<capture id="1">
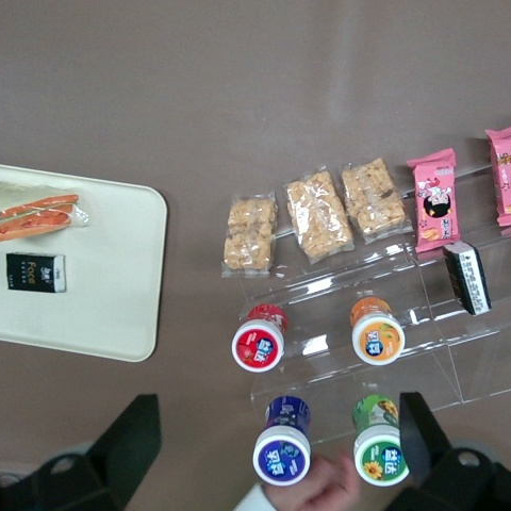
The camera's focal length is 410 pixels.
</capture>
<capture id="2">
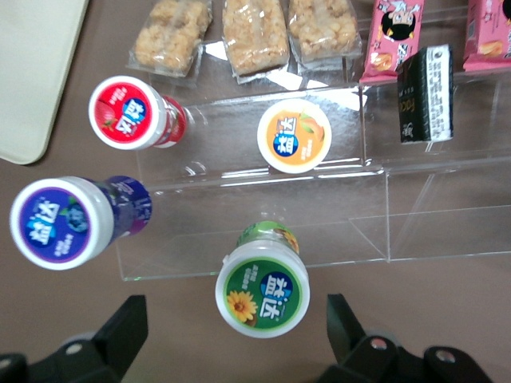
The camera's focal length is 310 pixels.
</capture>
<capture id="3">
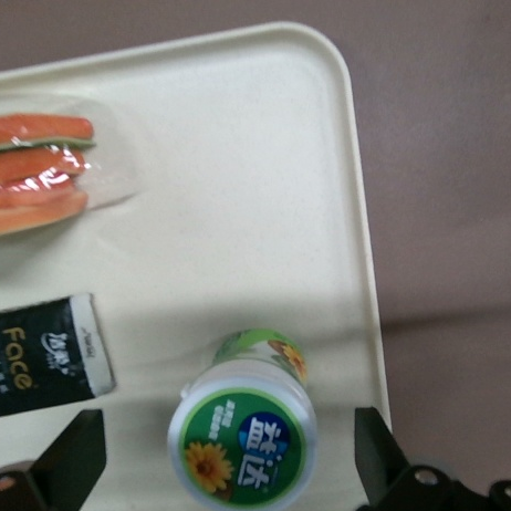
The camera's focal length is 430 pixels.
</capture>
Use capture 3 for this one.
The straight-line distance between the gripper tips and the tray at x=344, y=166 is 5.3 inches.
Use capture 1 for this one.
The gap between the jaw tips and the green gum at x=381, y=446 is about 10.7 inches.
